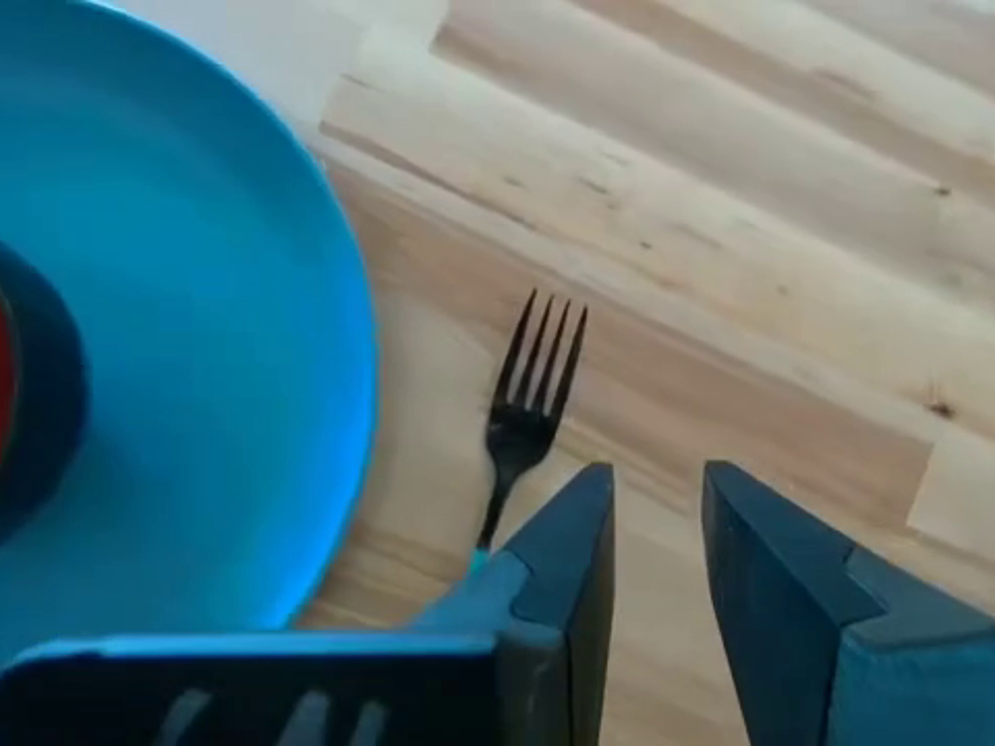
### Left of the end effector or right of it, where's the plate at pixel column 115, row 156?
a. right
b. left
b.

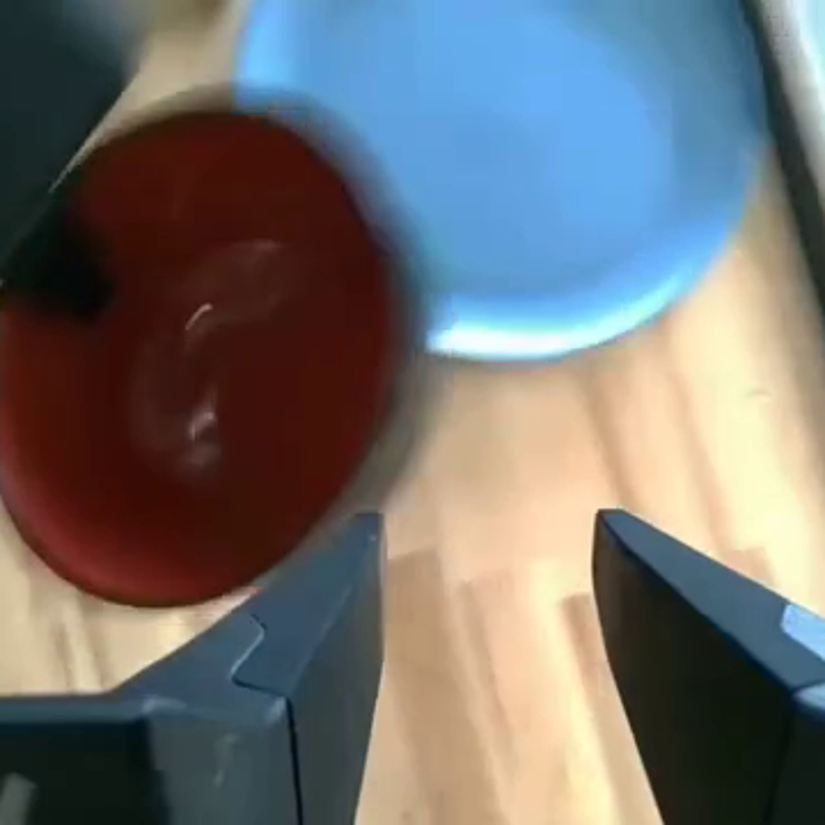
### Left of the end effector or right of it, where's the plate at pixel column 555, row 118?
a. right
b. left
a.

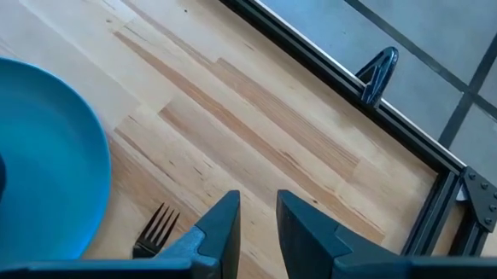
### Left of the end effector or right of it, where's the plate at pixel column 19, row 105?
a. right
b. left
b.

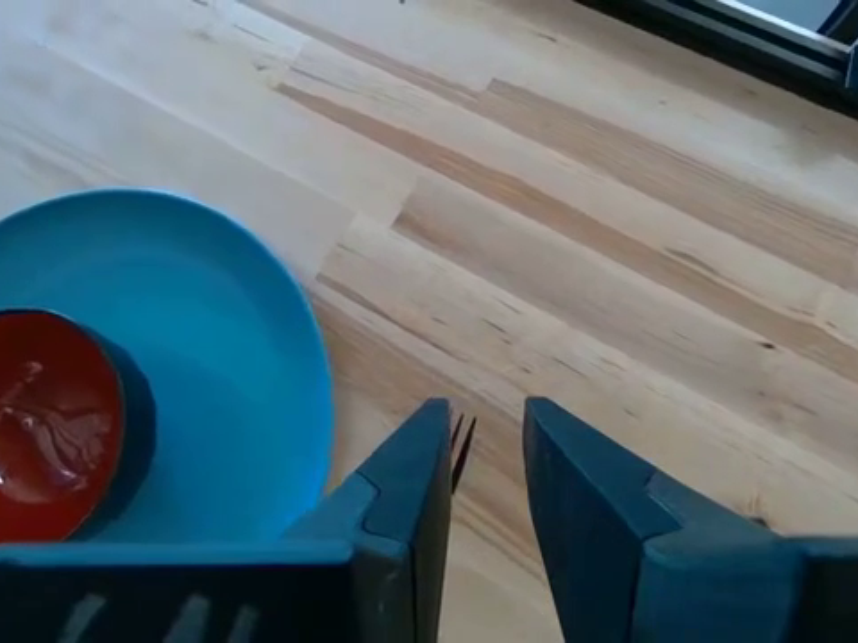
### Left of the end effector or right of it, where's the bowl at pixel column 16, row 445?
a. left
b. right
a.

